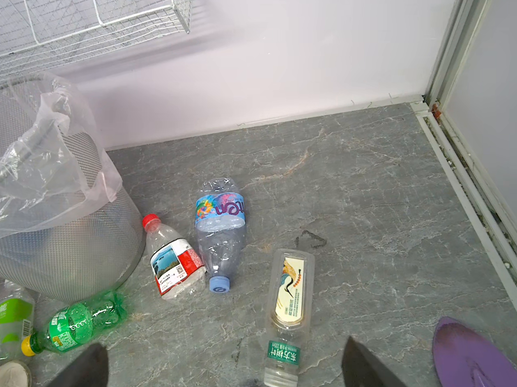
1. If I exchange the positions of the purple trowel and the green bottle at x=76, y=324, which way does the purple trowel travel in this photo, left or right?
left
2. Suppose a robot drags the purple trowel a little to the left. Relative to the image, is that toward the centre or away from the centre?
toward the centre
3. Should a stitched panorama frame go on the left or right edge to reveal more space on the side of the gripper opposite the green bottle at x=76, y=324?
right
